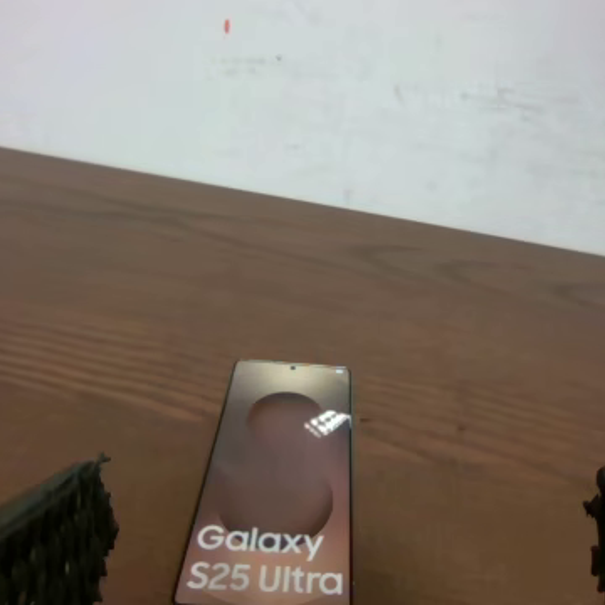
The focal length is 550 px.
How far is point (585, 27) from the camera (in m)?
0.511
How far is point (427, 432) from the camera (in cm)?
34.3
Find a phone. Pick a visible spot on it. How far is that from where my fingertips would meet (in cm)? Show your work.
Where the fingertips would meet: pixel (361, 496), depth ≈ 9.5 cm
Phone: pixel (268, 553), depth ≈ 24.9 cm
Ahead = object depth − fingertip depth = 24.9 − 9.5 = 15.4 cm
Right of the fingertips ≈ -4.4 cm
Down from the fingertips ≈ 8.1 cm
Distance = √(ahead² + right² + down²) = √(15.4² + (-4.4)² + 8.1²) = 17.9 cm
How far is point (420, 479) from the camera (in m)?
0.311
